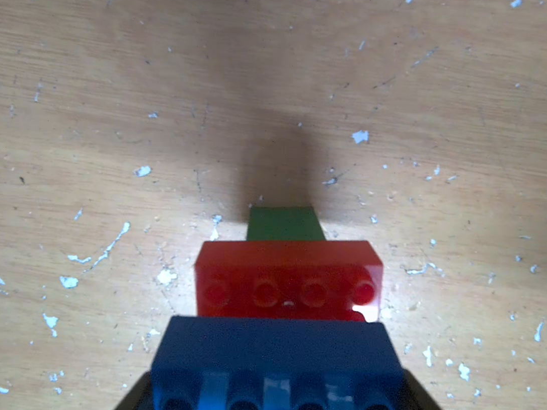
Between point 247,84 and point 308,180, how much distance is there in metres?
0.050

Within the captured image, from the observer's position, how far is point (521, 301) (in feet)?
0.621

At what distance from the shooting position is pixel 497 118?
0.516 feet

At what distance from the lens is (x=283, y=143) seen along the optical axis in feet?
0.512

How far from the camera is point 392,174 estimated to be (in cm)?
16.3

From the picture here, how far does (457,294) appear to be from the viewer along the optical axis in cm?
18.6

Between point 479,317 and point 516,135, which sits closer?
point 516,135

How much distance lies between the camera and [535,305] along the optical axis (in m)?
0.191

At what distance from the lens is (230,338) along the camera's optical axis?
93 millimetres

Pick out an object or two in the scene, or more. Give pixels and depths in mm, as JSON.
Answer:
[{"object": "long red brick", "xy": [288, 280], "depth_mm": 109}, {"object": "long blue brick", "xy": [275, 390], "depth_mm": 86}]

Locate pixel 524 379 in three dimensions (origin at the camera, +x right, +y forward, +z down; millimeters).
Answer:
(148, 207, 96)

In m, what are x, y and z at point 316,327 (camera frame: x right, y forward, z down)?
(0.012, 0.097, 0.032)

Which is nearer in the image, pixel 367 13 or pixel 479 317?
pixel 367 13

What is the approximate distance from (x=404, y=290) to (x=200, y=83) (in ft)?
0.468

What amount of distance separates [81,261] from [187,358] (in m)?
0.113

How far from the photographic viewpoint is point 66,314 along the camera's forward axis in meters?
0.179

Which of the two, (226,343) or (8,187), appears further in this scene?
(8,187)

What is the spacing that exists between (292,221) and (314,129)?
0.135 ft
